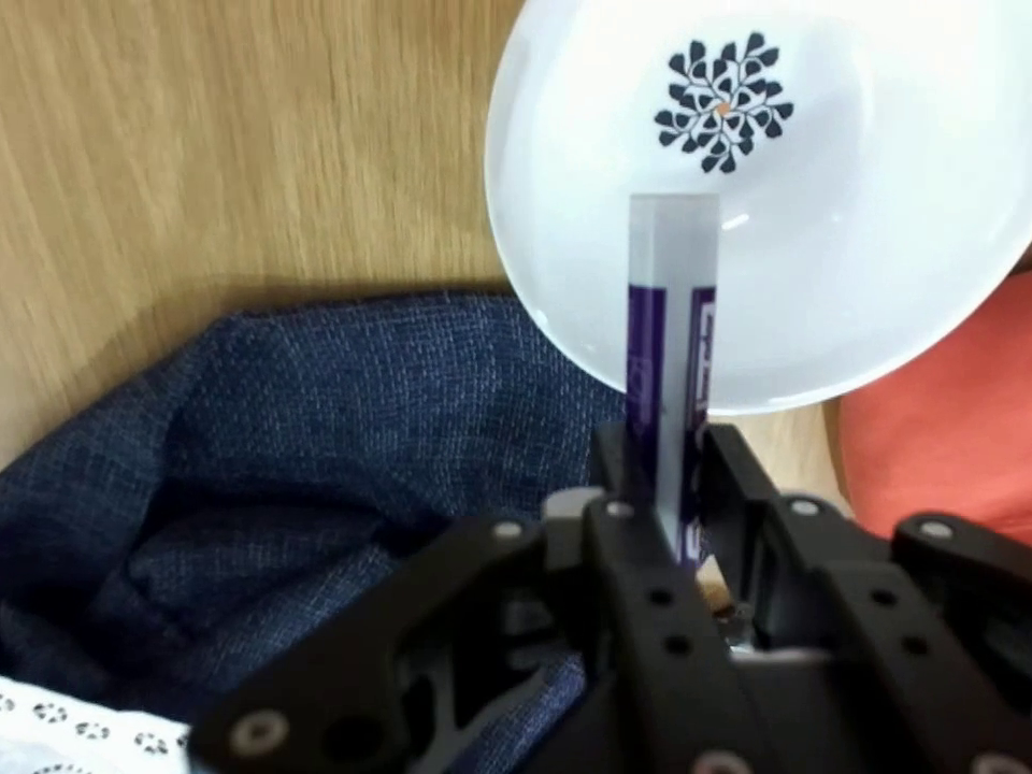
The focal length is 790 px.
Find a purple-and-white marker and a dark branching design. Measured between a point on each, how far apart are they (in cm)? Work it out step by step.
Purple-and-white marker: pixel (674, 333), depth: about 15.3 cm
Dark branching design: pixel (724, 106), depth: about 24.2 cm
Gap across the image: about 8.3 cm
Depth gap = 24.2 - 15.3 = 8.9 cm
Distance = sqrt(gap across the image^2 + depth gap^2) = sqrt(8.3^2 + 8.9^2) = 12.2 cm
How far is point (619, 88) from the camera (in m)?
0.23
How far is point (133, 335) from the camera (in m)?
0.29
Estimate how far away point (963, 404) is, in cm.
26.6
